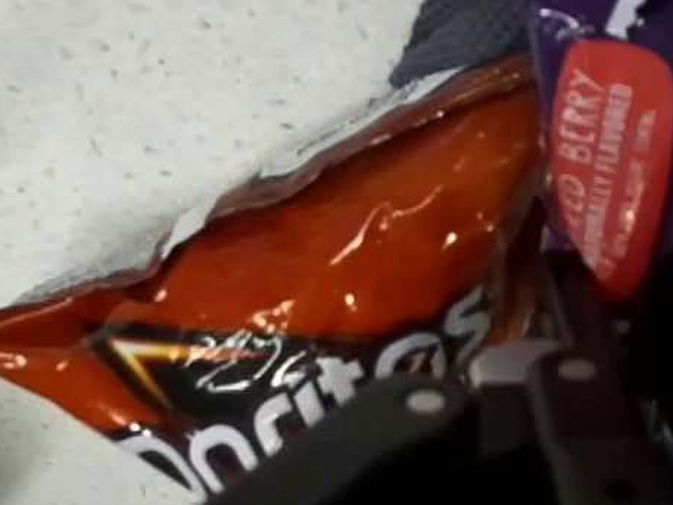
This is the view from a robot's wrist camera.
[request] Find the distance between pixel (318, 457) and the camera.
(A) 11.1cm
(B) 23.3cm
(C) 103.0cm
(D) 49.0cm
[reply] A
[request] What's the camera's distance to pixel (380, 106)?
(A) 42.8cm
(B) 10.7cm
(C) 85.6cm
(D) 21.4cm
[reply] D
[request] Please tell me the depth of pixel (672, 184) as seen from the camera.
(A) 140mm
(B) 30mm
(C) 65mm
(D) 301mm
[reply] A
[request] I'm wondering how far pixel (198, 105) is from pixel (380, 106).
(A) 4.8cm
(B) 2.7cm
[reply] A
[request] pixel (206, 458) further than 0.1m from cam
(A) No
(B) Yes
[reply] B
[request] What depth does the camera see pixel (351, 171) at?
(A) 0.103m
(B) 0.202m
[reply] B
